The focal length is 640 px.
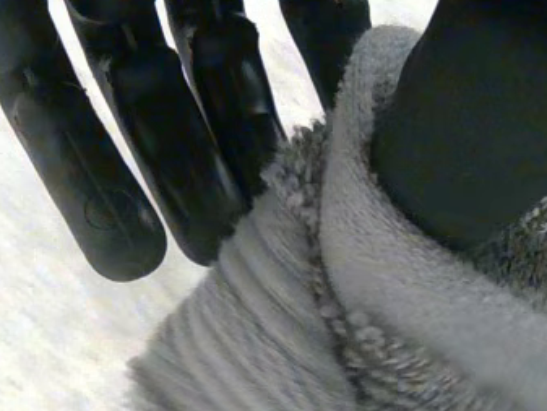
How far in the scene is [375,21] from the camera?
798 millimetres

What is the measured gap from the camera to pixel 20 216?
585 millimetres

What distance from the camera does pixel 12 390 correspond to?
21.49 inches

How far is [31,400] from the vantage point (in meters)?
0.549

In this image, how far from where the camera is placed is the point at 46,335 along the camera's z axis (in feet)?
1.862
